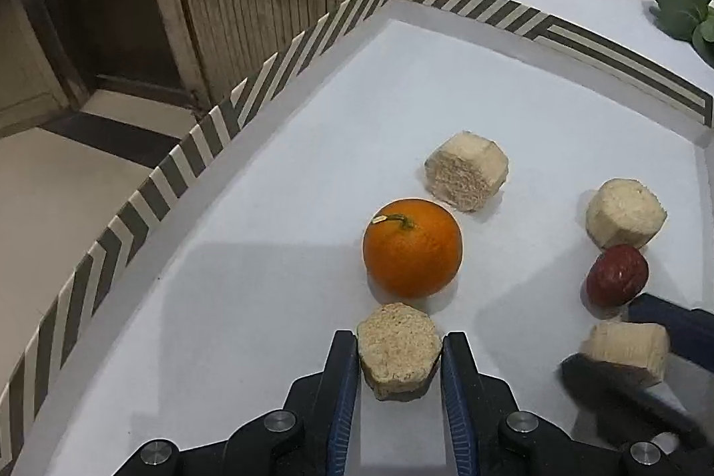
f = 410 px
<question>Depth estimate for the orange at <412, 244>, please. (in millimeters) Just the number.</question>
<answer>120</answer>
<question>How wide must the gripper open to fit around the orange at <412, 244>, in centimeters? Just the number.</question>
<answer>3.1</answer>
